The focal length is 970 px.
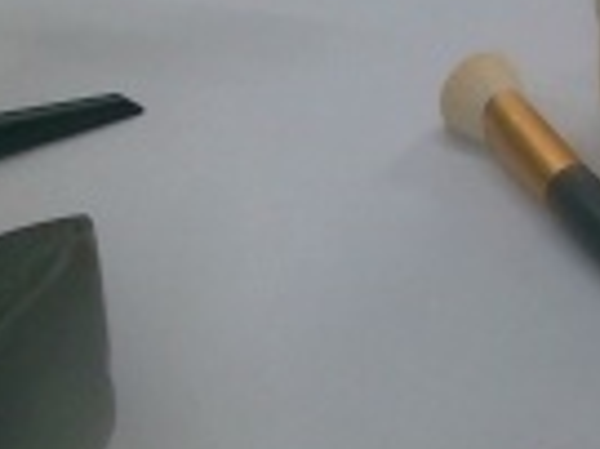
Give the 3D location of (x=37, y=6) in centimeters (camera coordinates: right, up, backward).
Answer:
(-13.1, 11.3, -52.4)

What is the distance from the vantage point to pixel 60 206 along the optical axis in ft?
1.132

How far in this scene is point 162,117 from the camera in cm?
38.7

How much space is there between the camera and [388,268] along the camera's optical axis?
277 mm

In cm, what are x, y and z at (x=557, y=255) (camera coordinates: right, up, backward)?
(7.3, -0.9, -26.4)

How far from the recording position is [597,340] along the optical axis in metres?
0.233

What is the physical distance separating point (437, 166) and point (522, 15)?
0.397 feet

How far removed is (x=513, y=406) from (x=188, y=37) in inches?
11.05

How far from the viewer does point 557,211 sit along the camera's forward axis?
10.52 inches

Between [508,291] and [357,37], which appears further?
[357,37]

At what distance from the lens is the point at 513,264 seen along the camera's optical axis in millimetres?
265

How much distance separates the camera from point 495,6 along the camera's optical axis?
16.36 inches

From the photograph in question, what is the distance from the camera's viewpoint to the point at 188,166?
0.351m

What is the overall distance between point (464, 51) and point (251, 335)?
174 mm

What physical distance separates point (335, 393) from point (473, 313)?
0.138 ft

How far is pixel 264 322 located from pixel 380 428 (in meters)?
0.055

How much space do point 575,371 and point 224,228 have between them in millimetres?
128

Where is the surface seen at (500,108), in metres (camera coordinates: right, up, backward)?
(0.064, 0.037, -0.300)

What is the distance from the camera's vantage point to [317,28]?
43.1 centimetres
